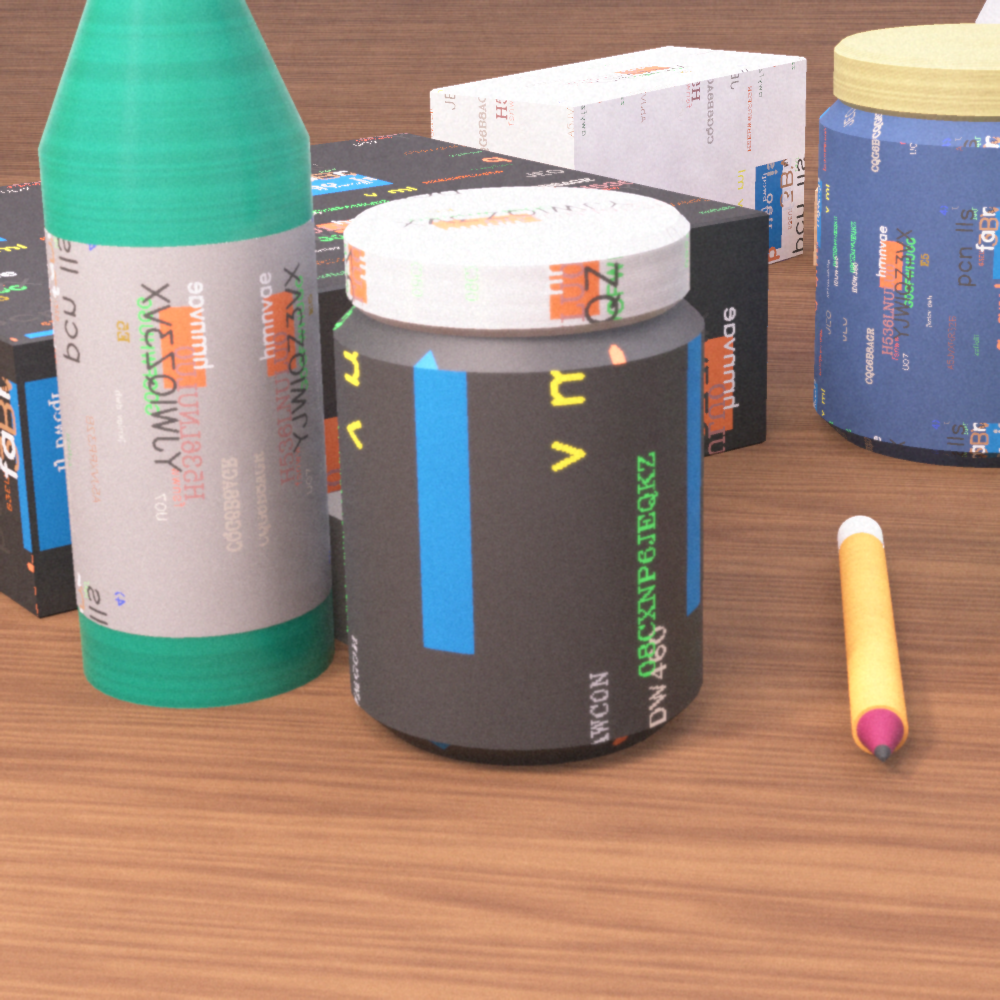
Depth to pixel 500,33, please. 148 centimetres.
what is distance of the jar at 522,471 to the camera Approximately 39 centimetres.
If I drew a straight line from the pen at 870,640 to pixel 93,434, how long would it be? I get 16 centimetres.
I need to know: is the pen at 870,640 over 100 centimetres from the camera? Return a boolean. False
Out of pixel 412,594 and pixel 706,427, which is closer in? Going with pixel 412,594.
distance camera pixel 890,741 About 41 centimetres from the camera.
